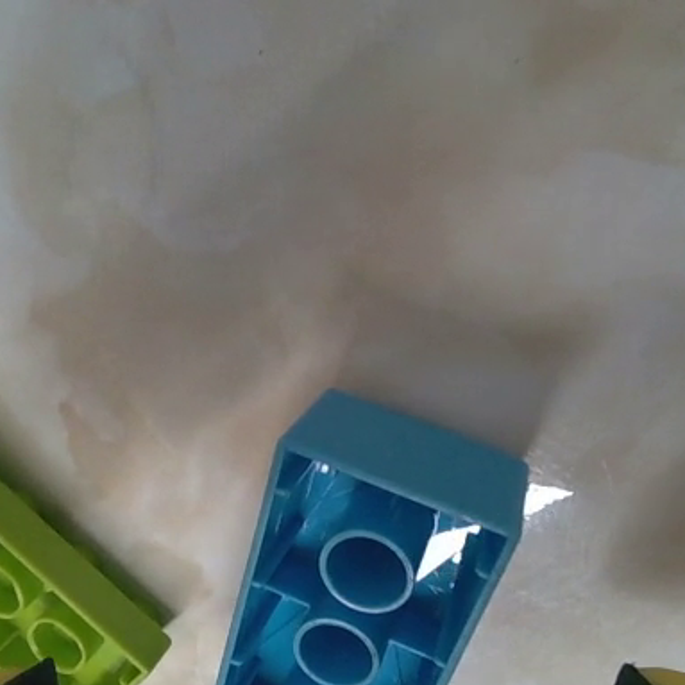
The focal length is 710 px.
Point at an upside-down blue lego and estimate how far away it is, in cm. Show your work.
Pixel: (371, 617)
Endpoints: (249, 558), (462, 655)
Apparent size = sqrt((462 - 249)^2 + (655 - 558)^2) = 234 px
Real size: about 3.2 cm
Distance from the camera = focal length * real size / apparent size = 710 * 3.2 / 234 = 9.7 cm
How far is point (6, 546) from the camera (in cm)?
12.7
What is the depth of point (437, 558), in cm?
11.1
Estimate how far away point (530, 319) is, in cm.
9.5
